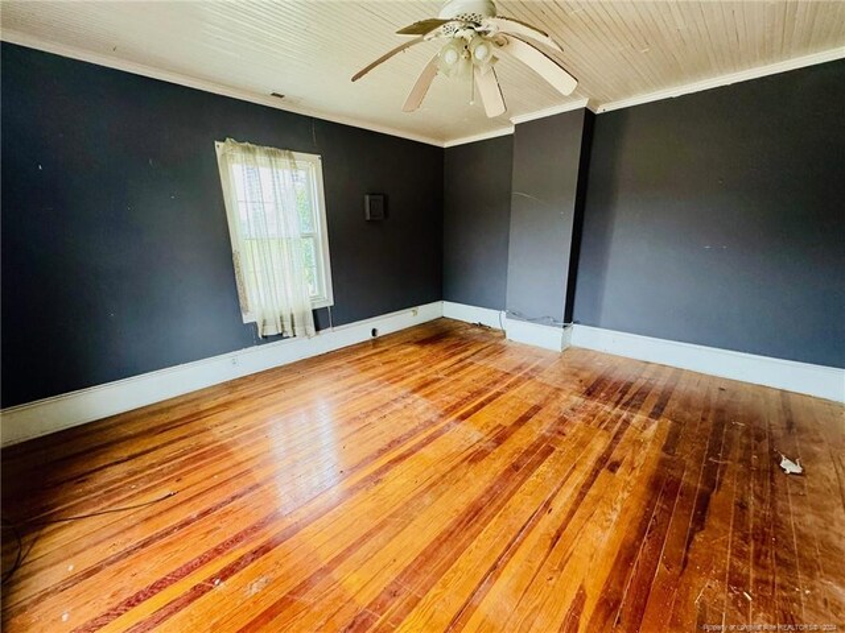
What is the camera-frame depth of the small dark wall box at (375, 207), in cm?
434.4
